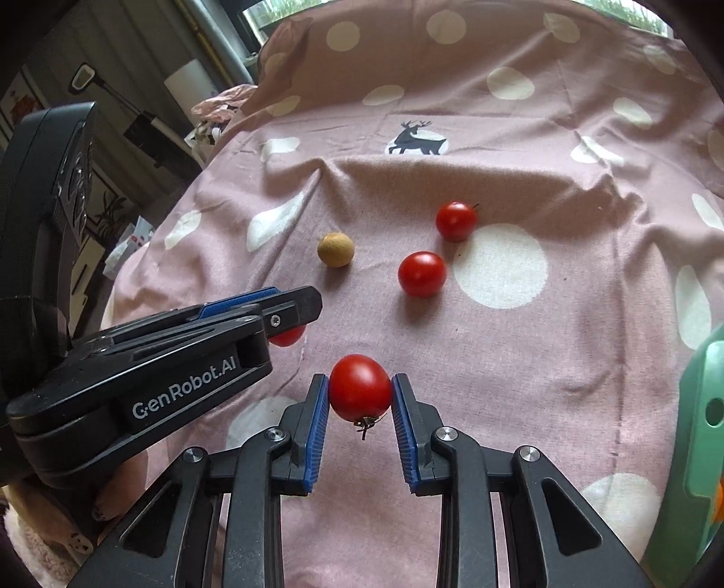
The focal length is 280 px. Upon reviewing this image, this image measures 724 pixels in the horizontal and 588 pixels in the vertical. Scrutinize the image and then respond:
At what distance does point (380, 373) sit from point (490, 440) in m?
0.073

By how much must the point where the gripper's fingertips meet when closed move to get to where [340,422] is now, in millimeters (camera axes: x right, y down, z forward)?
(-13, 29, 24)

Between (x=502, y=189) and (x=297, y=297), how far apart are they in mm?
164

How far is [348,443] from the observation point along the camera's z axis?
14.6 centimetres

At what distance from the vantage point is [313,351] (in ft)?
0.595

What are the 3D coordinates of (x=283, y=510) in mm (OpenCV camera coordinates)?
(-45, 117, 129)

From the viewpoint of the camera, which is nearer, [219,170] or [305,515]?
[305,515]

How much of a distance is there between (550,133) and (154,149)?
1.377 metres

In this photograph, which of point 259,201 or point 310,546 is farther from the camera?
point 259,201

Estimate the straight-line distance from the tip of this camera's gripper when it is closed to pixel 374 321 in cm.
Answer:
5.8

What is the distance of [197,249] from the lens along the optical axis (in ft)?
0.880

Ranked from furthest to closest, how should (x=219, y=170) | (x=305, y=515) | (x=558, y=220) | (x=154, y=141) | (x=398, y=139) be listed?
(x=154, y=141)
(x=219, y=170)
(x=398, y=139)
(x=558, y=220)
(x=305, y=515)

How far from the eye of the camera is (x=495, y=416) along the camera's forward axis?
129mm

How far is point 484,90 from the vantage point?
25.6 centimetres

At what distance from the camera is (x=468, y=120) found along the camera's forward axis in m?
0.254

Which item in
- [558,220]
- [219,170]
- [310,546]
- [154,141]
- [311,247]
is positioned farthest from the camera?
[154,141]

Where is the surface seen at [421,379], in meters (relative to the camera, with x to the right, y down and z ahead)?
(0.034, 0.039, 0.152)

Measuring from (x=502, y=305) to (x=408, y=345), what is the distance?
0.064m

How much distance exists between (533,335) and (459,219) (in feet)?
0.294

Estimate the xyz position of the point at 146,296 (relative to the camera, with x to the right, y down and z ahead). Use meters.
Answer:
(-0.262, -0.017, 0.267)

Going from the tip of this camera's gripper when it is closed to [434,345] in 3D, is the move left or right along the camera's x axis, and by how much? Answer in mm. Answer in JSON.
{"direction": "right", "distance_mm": 42}

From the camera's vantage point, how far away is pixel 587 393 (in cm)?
11.0

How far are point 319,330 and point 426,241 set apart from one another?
0.328ft

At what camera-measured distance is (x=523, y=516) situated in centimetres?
4.8

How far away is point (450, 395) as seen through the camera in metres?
0.143

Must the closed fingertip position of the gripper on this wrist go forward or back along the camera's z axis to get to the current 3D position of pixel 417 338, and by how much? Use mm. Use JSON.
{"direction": "forward", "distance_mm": 36}

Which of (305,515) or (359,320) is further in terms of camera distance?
(359,320)
